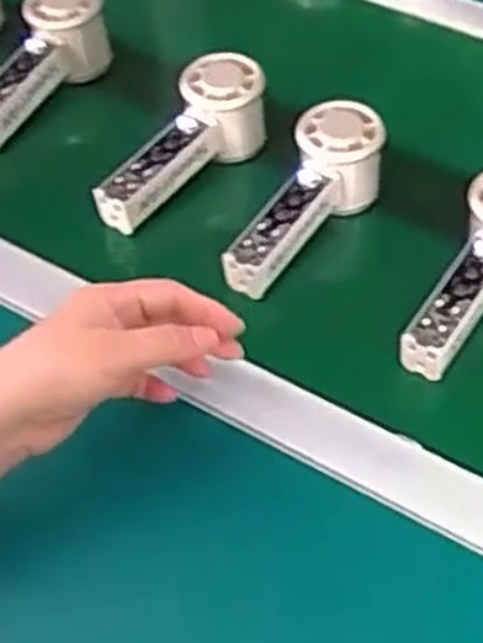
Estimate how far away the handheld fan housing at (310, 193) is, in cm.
64.8
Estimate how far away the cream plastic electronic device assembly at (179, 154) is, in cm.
68.5
